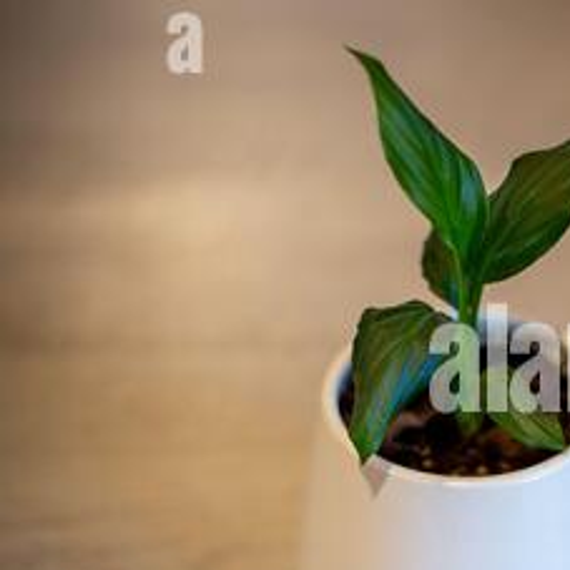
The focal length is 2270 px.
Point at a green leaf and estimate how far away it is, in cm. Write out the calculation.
Pixel: (428, 164)
Opposite edges: (350, 48), (475, 247)
Size in pixels = sqrt((475 - 350)^2 + (247 - 48)^2) = 235 px
Physical size ≈ 7.7 cm
Distance from the camera = focal length * physical size / size in pixels = 2270 * 7.7 / 235 = 74.4 cm
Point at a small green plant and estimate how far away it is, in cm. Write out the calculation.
Pixel: (460, 254)
Opposite edges: (370, 455), (526, 154)
Size in pixels = sqrt((526 - 370)^2 + (455 - 154)^2) = 339 px
Physical size ≈ 11.2 cm
Distance from the camera = focal length * physical size / size in pixels = 2270 * 11.2 / 339 = 75.0 cm
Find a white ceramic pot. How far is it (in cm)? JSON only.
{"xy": [470, 558], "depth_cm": 76.9}
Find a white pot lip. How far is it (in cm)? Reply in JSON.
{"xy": [488, 480], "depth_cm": 75.9}
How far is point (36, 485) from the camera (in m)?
0.893
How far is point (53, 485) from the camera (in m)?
0.895
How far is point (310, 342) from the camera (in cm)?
97.1
